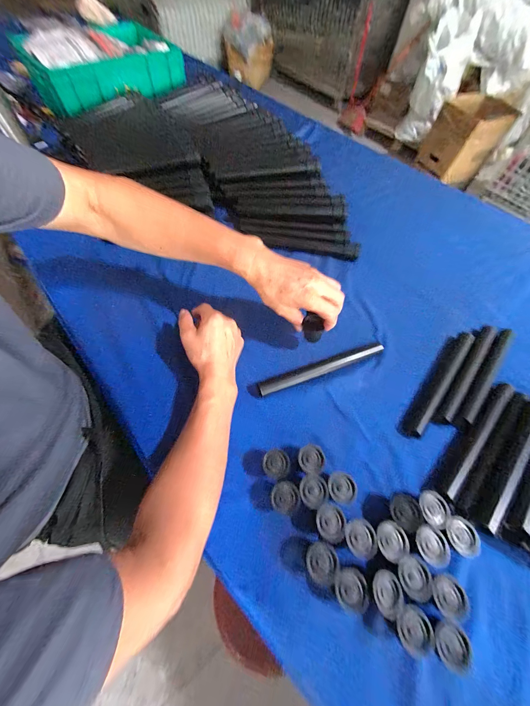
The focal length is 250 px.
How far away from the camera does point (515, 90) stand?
1.68 meters

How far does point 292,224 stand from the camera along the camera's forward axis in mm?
583

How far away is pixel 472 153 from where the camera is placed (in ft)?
5.02

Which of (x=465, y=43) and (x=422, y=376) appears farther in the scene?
(x=465, y=43)

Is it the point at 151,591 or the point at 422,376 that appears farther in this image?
the point at 422,376

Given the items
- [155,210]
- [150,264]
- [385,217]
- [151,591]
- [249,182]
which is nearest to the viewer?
[151,591]

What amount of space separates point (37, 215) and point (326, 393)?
1.374 feet

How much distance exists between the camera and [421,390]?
1.369 ft

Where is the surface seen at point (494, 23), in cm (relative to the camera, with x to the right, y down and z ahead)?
(135.7, -194.5, 150.3)

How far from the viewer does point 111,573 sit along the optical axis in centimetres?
20.8

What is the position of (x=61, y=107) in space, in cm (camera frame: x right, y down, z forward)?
(-54.8, -66.2, 68.6)

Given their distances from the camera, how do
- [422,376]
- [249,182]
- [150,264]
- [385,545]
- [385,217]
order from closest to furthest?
[385,545] → [422,376] → [150,264] → [249,182] → [385,217]

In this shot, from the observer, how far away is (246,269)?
0.34 m

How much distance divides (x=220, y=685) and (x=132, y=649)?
80.0 cm

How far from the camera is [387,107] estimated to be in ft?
6.56

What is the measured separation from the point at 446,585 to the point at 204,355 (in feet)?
1.25

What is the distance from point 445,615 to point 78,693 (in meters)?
0.33

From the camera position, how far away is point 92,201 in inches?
12.30

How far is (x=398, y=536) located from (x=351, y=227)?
0.66 metres

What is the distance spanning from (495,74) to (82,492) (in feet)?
9.84

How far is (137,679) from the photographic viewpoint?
69.3 cm

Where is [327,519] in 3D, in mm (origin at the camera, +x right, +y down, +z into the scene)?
(73, 194, 298)
